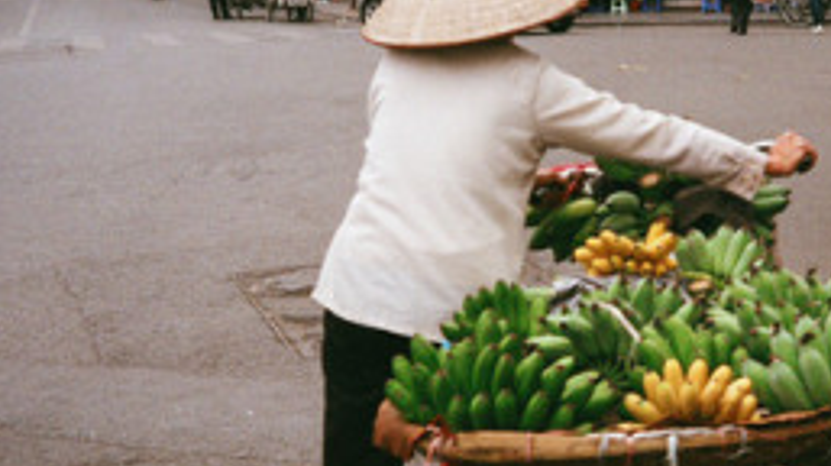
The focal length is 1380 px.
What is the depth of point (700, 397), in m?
2.387
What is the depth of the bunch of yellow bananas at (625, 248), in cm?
303.1
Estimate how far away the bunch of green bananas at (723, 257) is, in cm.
311.3
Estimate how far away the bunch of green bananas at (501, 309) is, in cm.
265.9
